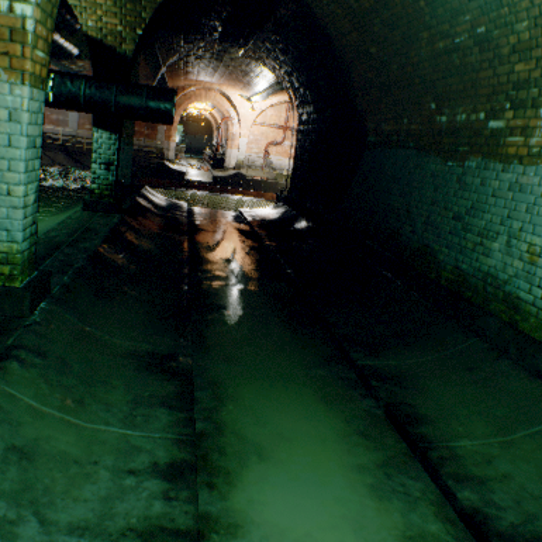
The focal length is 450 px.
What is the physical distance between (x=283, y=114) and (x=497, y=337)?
25156 millimetres

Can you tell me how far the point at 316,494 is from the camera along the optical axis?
2.97 m

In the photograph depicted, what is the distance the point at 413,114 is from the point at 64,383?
597 cm

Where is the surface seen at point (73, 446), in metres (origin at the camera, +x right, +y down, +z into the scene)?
(-1.17, 1.04, 2.69)

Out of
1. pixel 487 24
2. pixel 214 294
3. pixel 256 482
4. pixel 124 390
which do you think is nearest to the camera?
pixel 256 482

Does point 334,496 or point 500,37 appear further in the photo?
point 500,37

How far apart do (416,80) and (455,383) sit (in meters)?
4.46

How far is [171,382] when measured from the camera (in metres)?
3.69

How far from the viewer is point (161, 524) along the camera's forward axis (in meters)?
2.38

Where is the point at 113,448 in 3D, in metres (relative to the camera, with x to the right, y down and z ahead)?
(-0.98, 1.08, 2.80)

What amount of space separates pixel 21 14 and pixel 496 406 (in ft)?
15.6

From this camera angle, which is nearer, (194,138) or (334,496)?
(334,496)

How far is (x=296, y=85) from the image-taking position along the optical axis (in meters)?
12.5

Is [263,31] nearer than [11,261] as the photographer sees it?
No

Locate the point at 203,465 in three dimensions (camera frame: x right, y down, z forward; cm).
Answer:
(-46, 127, 304)

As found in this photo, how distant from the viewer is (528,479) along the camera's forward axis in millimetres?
3195

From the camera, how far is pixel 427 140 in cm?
637

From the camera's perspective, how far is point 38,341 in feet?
11.0

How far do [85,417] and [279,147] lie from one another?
87.5ft

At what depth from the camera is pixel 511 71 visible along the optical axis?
15.4 ft

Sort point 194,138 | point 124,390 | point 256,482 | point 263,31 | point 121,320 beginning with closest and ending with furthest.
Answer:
point 256,482, point 124,390, point 121,320, point 263,31, point 194,138

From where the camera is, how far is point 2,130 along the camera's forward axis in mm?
3217

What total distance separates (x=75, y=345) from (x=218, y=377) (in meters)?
1.28
